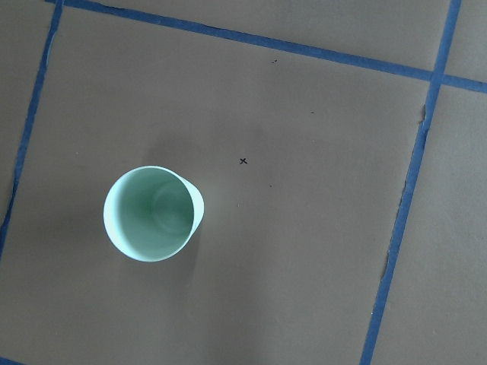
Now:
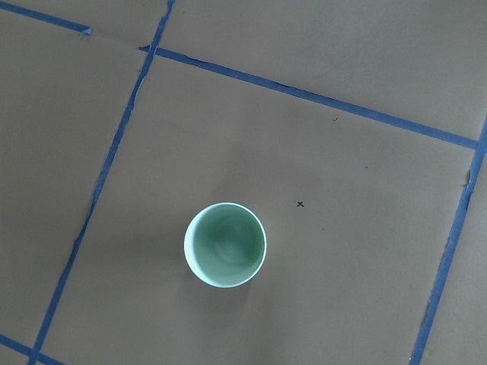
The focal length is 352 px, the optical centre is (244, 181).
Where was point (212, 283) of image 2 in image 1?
[141, 258]
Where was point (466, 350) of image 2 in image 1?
[430, 298]
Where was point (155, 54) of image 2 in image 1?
[64, 5]
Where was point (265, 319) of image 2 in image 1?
[217, 289]
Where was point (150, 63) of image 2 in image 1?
[59, 17]
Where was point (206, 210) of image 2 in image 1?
[125, 177]
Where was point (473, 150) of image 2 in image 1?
[428, 82]
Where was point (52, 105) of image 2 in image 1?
out of view
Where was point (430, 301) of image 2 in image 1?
[389, 251]
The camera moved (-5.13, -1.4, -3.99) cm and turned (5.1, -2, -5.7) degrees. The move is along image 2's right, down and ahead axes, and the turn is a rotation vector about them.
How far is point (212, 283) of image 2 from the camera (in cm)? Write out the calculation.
In image 1: (141, 258)
Lens distortion: small
Without the rotation = (141, 258) rotated by (-5.1, 2, 5.7) degrees = (143, 280)
Parallax in x = 143 − 212 = -69 px
Pixels from centre = 143 − 244 = -101 px
Depth = (focal length × move right − pixels from centre × move ahead) / parallax = (352 × (-5.13) − (-101) × (-3.99)) / (-69) = (-1805.76 − 402.99) / (-69) = -2208.75 / (-69) = 32.0 cm
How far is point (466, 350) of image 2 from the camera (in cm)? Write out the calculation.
In image 1: (430, 298)
Lens distortion: small
Without the rotation = (430, 298) rotated by (-5.1, 2, 5.7) degrees = (438, 356)
Parallax in x = 438 − 466 = -28 px
Pixels from centre = 438 − 244 = 194 px
Depth = (focal length × move right − pixels from centre × move ahead) / parallax = (352 × (-5.13) − 194 × (-3.99)) / (-28) = (-1805.76 − (-774.06)) / (-28) = -1031.7 / (-28) = 36.8 cm
